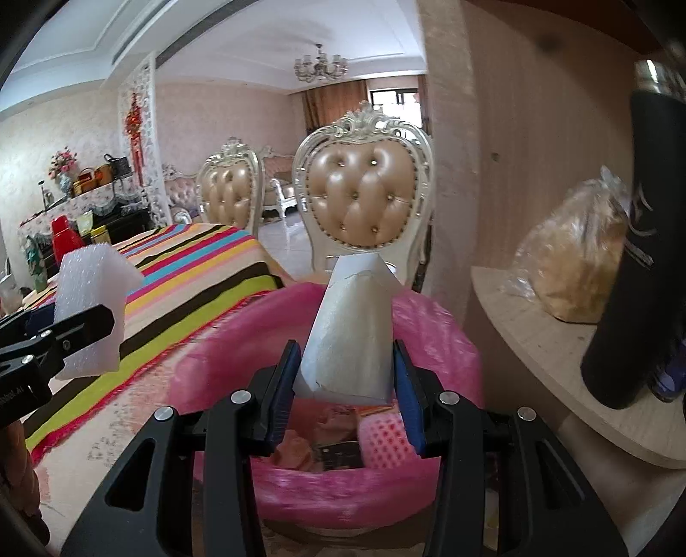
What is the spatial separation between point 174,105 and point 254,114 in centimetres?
169.1

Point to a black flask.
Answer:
(635,256)

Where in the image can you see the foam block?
(91, 280)

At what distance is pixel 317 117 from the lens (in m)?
4.849

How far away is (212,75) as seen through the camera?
261.4cm

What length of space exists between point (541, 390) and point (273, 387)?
204 millimetres

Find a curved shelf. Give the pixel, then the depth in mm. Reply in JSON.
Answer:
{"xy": [558, 342], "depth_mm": 164}

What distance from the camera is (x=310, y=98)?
15.331ft

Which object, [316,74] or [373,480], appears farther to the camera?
[316,74]

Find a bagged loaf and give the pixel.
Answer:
(574, 261)

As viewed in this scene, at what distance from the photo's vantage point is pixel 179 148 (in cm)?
280.2

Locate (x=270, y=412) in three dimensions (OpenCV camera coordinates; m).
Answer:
(-0.024, 0.041, 0.075)

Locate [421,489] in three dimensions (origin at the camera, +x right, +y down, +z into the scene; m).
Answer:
(0.037, 0.102, 0.097)

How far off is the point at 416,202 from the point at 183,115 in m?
3.829

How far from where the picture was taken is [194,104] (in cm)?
276.6

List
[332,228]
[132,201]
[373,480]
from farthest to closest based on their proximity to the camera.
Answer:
[132,201]
[332,228]
[373,480]

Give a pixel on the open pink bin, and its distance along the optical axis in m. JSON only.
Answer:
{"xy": [433, 342], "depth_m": 0.211}

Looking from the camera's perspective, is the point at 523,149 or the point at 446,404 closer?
the point at 446,404

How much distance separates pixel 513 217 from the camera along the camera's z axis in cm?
25.2

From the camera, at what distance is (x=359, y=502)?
0.313 ft

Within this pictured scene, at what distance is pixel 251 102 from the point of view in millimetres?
3729

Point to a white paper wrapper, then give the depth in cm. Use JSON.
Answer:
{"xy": [351, 333], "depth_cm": 11.6}

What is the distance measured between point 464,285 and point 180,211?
2.861 m
